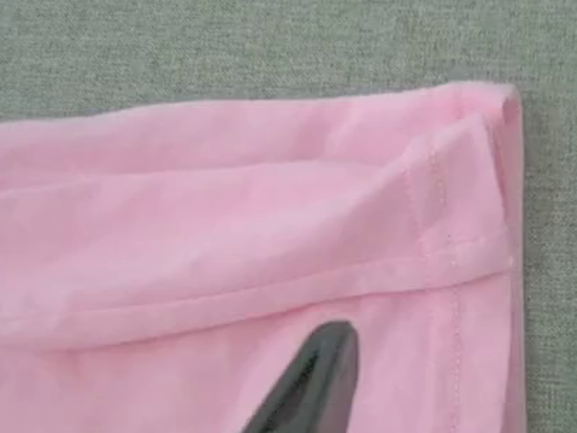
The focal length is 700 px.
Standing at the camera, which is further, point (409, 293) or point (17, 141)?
point (17, 141)

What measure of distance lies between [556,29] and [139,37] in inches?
4.80

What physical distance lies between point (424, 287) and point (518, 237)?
0.097ft

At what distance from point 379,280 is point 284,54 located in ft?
0.28

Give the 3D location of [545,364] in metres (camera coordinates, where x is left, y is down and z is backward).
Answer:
(-0.058, 0.035, -0.154)

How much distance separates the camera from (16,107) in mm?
232

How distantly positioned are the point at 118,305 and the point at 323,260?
0.161 ft

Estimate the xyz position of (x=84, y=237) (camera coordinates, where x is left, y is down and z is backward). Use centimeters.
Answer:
(4.7, 0.6, -18.5)

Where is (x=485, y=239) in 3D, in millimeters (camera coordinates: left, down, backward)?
(-41, 5, -144)

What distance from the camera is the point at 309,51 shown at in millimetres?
207

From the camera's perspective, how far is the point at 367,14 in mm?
206

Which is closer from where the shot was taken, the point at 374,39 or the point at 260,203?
the point at 260,203

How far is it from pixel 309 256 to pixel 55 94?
110 mm

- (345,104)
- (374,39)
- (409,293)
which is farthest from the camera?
(374,39)

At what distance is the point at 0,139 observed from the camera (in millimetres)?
206

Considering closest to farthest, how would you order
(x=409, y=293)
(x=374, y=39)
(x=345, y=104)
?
(x=409, y=293)
(x=345, y=104)
(x=374, y=39)

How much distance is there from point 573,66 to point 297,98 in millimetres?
76

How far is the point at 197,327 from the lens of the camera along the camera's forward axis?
0.17 meters

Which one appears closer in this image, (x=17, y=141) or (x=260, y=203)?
(x=260, y=203)

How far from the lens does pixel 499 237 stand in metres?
0.14

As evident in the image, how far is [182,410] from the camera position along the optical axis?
16.4 cm

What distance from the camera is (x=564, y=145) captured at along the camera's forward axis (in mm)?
171

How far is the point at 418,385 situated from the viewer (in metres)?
0.14
